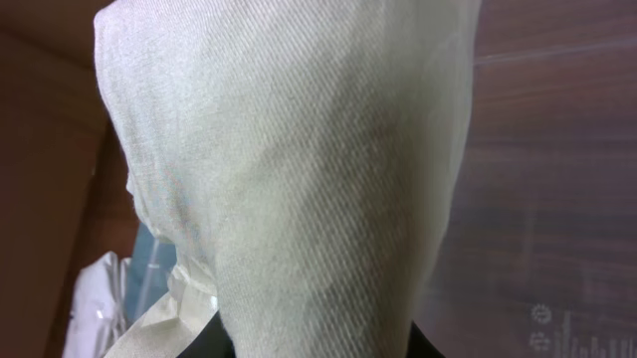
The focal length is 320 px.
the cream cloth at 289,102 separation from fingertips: 0.058 metres.
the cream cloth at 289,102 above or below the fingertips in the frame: Above.
